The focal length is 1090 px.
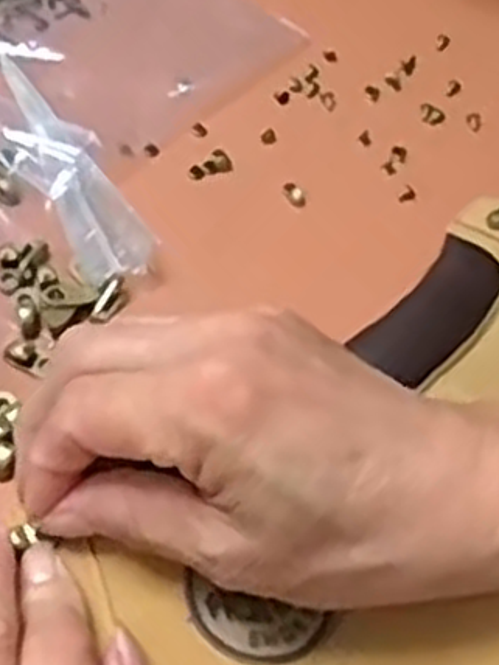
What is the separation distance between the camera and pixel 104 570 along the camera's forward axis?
0.970ft

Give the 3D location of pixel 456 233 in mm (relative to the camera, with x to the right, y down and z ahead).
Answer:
(73, -35, 386)

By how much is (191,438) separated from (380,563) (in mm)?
53

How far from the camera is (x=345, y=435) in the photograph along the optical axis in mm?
258

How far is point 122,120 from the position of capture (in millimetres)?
403

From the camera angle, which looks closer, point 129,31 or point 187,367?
point 187,367

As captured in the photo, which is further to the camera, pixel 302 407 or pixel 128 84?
pixel 128 84

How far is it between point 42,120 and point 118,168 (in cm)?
3.4

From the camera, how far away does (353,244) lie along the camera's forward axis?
38.3cm

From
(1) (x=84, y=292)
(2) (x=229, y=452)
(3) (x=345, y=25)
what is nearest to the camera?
(2) (x=229, y=452)

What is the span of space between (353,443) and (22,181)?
0.572 ft

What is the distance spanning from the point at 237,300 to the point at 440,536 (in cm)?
12.9

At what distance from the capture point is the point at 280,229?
38.5cm

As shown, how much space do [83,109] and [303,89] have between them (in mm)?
89

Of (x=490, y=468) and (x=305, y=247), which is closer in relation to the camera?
(x=490, y=468)

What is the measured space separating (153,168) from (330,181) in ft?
0.22

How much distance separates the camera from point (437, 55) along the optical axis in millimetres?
448

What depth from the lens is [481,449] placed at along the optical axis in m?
0.27

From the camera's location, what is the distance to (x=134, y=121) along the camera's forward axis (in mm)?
404

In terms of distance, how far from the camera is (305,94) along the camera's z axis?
42.5 centimetres

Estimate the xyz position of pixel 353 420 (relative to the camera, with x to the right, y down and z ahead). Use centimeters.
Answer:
(2.5, 2.0, 26.1)

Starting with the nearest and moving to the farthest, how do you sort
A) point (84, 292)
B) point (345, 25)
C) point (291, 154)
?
point (84, 292) → point (291, 154) → point (345, 25)

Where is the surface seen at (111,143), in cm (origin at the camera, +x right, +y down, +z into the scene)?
(-5.1, -7.0, 39.8)
